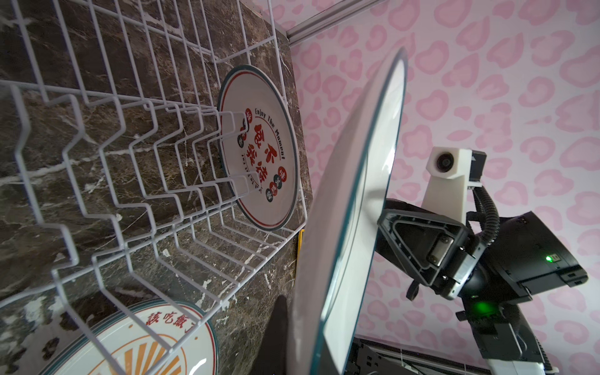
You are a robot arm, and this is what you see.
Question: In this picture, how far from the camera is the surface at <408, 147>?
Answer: 23.9 inches.

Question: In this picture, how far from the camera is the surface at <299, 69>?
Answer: 27.6 inches.

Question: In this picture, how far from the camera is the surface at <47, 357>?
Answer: 7.0 inches.

